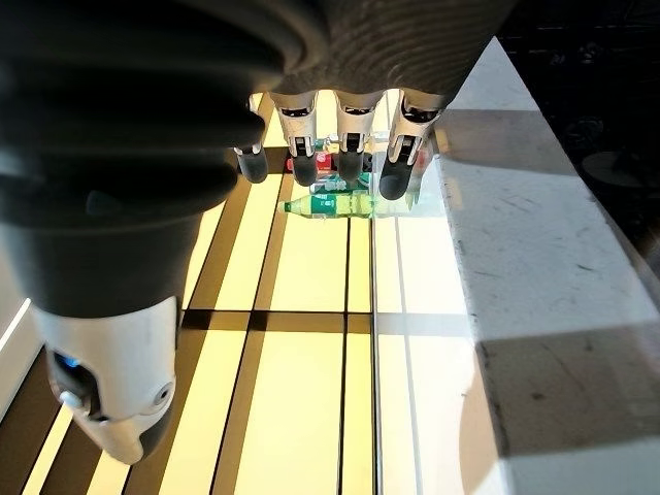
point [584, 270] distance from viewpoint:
4.1 inches
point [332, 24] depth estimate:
2.6 inches
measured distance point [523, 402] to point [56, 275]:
4.4 inches
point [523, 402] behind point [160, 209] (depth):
1.1 inches
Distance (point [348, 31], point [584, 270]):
3.9 inches
